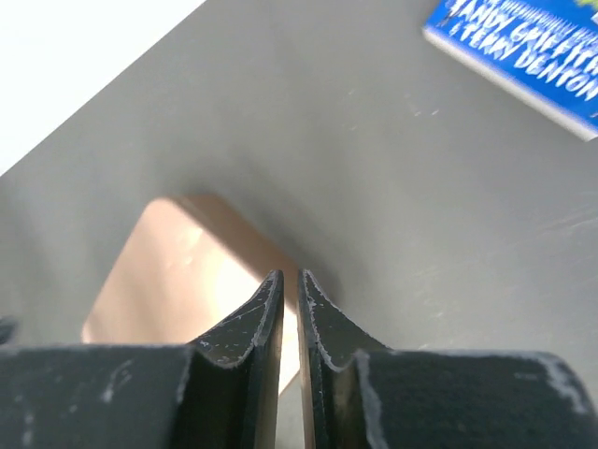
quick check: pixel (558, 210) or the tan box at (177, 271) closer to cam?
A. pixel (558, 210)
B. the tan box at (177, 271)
A. pixel (558, 210)
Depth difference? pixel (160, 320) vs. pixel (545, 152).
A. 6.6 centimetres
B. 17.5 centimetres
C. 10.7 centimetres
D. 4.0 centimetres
A. 6.6 centimetres
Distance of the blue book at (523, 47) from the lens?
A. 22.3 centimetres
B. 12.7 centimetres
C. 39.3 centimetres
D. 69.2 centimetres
A. 22.3 centimetres
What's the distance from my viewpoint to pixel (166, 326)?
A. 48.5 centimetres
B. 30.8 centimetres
B. 30.8 centimetres
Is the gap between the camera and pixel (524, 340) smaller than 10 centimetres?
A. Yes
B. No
B. No
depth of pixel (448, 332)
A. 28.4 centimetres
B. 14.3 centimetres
A. 28.4 centimetres
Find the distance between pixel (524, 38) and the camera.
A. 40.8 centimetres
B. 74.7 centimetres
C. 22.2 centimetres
C. 22.2 centimetres
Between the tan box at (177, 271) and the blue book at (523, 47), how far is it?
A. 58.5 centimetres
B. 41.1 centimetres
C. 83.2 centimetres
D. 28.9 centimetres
D. 28.9 centimetres
